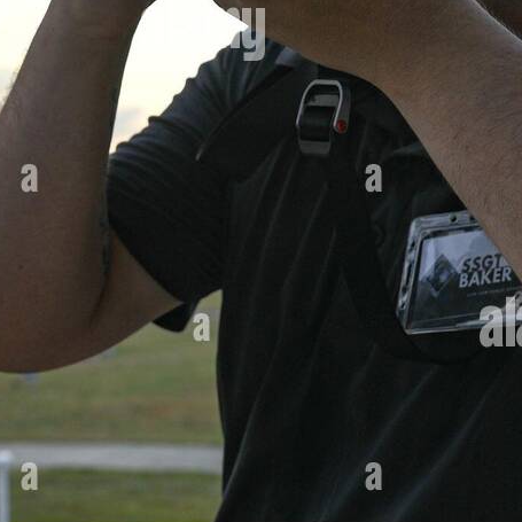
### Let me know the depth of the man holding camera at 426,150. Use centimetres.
113cm.

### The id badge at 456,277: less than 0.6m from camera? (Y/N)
N.

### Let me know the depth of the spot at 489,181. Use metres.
0.98m.

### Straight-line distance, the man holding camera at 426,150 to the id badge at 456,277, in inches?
3in.

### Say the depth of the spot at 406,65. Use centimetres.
103cm.

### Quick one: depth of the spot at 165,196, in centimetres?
138cm.

